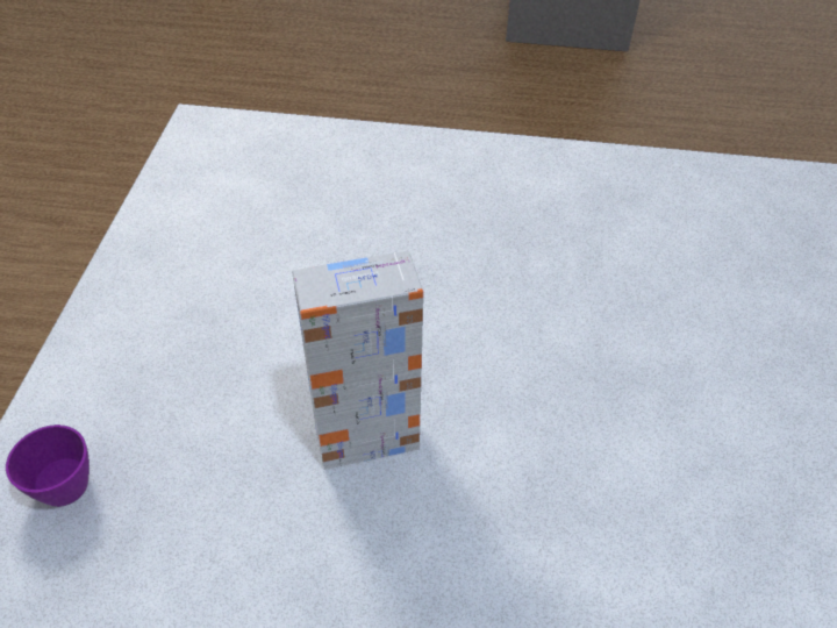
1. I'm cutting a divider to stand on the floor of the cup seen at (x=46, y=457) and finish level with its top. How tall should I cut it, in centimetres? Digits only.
3.0
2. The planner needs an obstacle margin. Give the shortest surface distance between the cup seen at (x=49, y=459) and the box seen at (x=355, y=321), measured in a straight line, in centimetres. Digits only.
15.3
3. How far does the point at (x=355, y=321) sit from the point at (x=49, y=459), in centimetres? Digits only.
26.5
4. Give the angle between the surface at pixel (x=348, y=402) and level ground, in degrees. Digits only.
90
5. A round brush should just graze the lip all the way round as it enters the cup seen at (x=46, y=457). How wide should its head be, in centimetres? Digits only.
4.8
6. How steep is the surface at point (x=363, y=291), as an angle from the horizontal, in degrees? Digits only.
0
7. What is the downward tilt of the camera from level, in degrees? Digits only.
49
